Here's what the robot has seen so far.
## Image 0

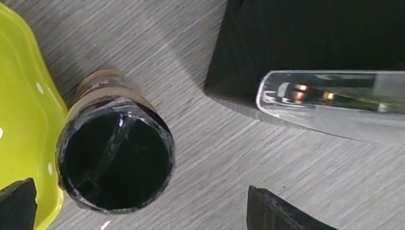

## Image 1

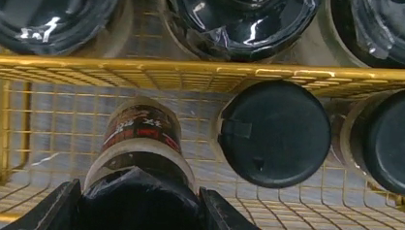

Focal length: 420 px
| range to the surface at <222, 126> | 0.165 metres |
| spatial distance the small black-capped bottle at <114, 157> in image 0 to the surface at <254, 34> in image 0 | 0.103 metres |
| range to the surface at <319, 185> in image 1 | 0.308 metres |
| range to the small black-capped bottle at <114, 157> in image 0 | 0.135 metres |
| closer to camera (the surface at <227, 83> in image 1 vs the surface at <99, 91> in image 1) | the surface at <227, 83> in image 1 |
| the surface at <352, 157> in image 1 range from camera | 0.184 metres |
